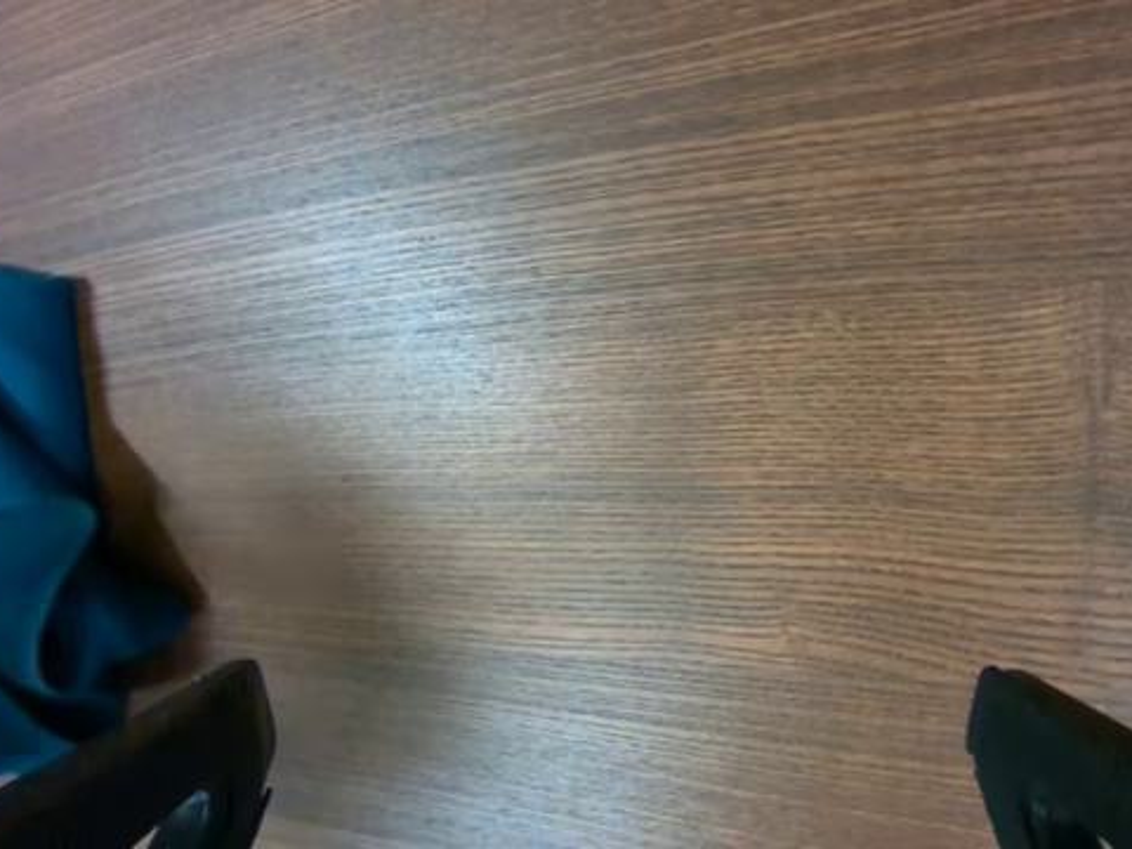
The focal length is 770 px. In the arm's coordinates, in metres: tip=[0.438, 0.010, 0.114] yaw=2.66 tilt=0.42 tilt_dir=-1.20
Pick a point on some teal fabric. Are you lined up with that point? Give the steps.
Teal fabric: at (22, 616)
Going straight down, the gripper lands at: (783, 484)
Gap right in the picture ≈ -0.265 m
Gap up in the picture ≈ -0.064 m
Picture right, in the arm's axes = (cos(yaw), sin(yaw)) = (cos(2.66), sin(2.66)) = (-0.886, 0.463)
Picture up, in the arm's axes = (-sin(yaw), cos(yaw)) = (-0.463, -0.886)
Move = gap right × picture right + gap up × picture up = -0.265 × (-0.886, 0.463) + (-0.064) × (-0.463, -0.886) = (0.264, -0.066) m
Goal = tip + move = (0.438, 0.010) + (0.264, -0.066) = (0.702, -0.056) m
Length of the move = √(0.264² + (-0.066)²) = 0.272 m
Lined up (within 0.02 m)? 0.272 ≥ 0.02, so no
